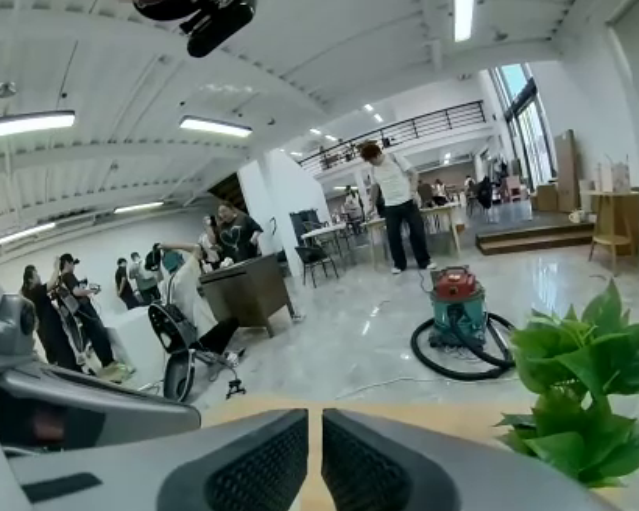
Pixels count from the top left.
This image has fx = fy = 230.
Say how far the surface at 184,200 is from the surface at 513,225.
It's about 6.91 metres.
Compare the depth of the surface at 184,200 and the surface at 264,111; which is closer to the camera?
It's the surface at 264,111.
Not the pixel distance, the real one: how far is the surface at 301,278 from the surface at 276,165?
~2.53 metres
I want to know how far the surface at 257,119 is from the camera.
That's 3.69 metres.
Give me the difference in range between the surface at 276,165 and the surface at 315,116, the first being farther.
Around 1.11 metres, I think.
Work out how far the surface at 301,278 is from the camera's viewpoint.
I'd say 4.44 metres.
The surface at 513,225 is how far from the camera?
Looks like 3.13 metres.
